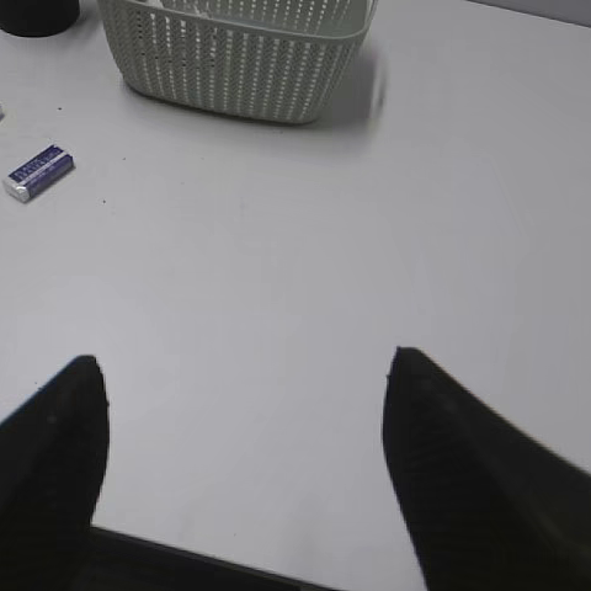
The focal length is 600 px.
**Question:** is the basket @ (269,60) within 90 centimetres of the gripper fingertips, measured straight-line?
**Answer:** yes

**Question:** The eraser @ (33,177) needs to end up where the basket @ (269,60) is; how far left/right, up/down and forward/back should it go by the camera's axes? [centimetres]
**Answer:** right: 16.5 / up: 8.7 / forward: 1.4

